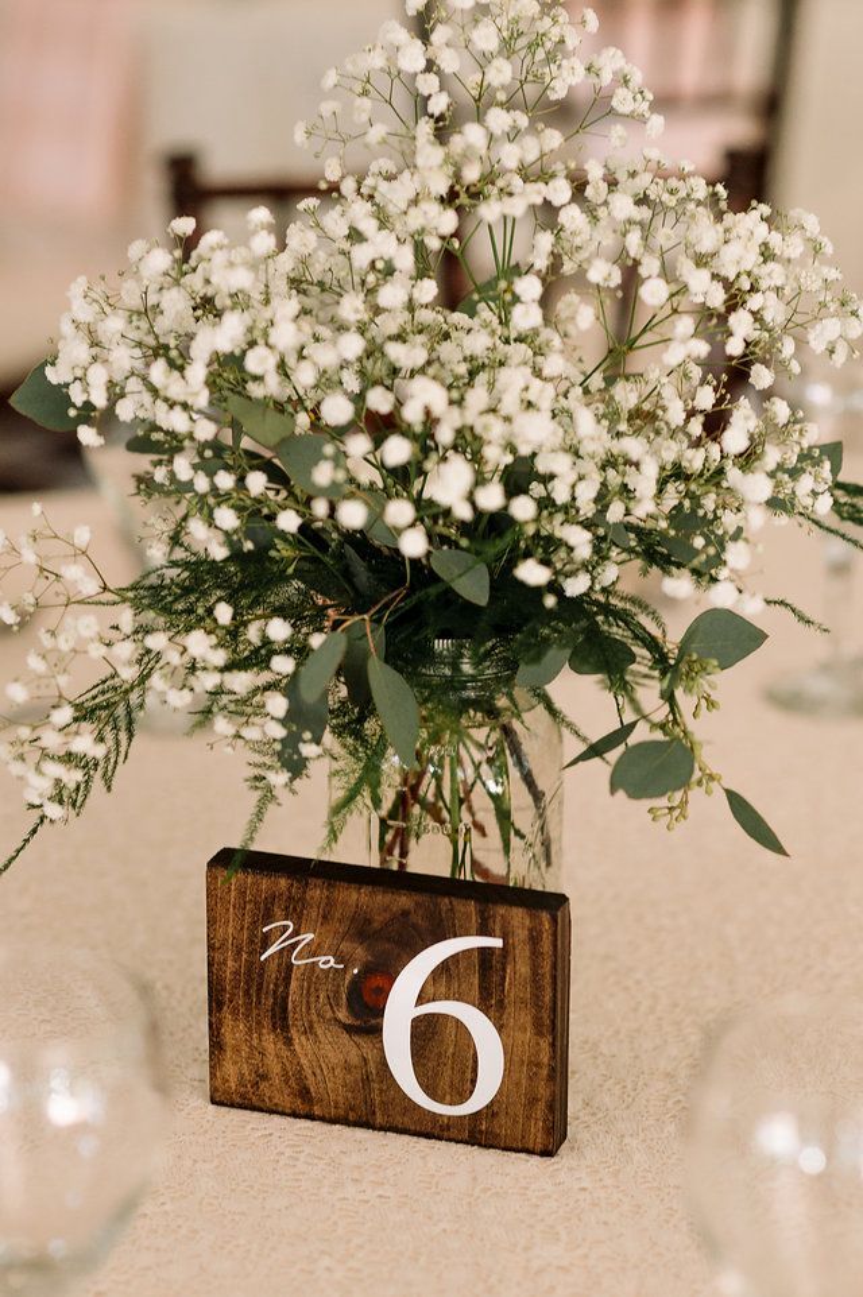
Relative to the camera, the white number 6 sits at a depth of 89.0 centimetres.
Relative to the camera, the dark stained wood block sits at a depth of 90.1 centimetres.
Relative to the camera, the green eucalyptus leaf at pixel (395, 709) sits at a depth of 83.4 centimetres.
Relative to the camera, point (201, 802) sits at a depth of 121.9 centimetres.
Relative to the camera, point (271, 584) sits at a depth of 88.5 centimetres.
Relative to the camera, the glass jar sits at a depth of 92.5 centimetres.
